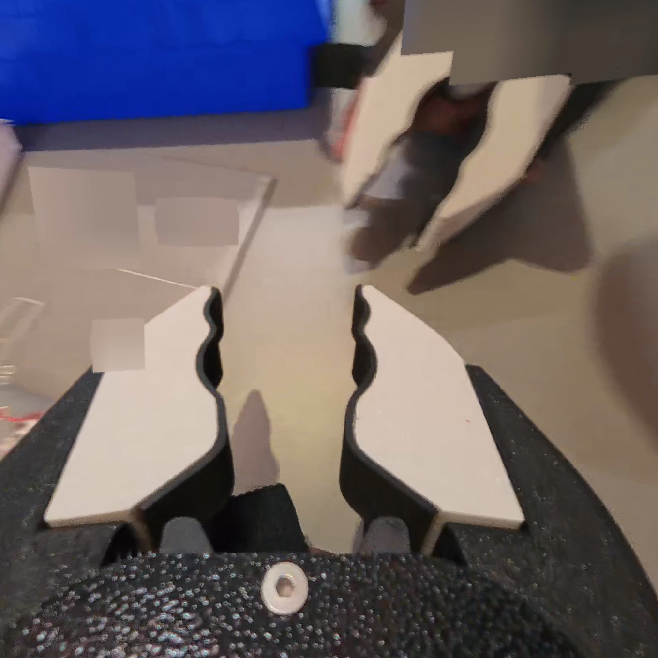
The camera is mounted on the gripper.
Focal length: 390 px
Operator: Report the point-to-point distance between the spot at pixel (301, 40) and the spot at pixel (490, 251). Use inches. A rough figure will do.
Robot: 7 inches
Operator: I'm wondering how far the spot at pixel (153, 291) is from the spot at pixel (652, 498). Use inches. A rough figure will do.
Robot: 10 inches
Operator: Distance from camera: which is greater, the spot at pixel (305, 521) or the spot at pixel (169, 548)?
Robot: the spot at pixel (305, 521)
Operator: How far off is the spot at pixel (169, 548) from the spot at pixel (303, 51)? Use inches. A rough figure will do.
Robot: 11 inches
Operator: Estimate the distance between the camera and the spot at pixel (153, 291). Use inches. A rough figure will do.
Robot: 9 inches
